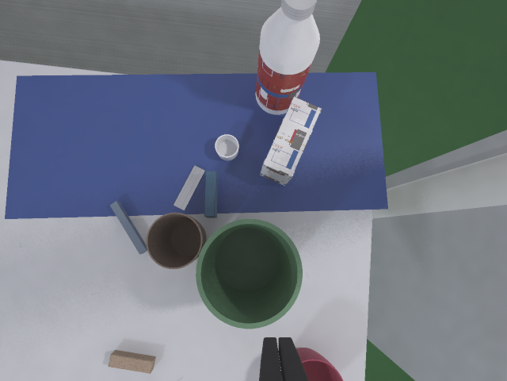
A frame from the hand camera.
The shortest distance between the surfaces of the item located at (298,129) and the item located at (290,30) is 0.6 cm.
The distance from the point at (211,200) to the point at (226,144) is 9.1 cm.
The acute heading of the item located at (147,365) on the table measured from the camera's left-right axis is 10°.
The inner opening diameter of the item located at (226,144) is 2.9 cm.
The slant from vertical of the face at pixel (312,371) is 90°.
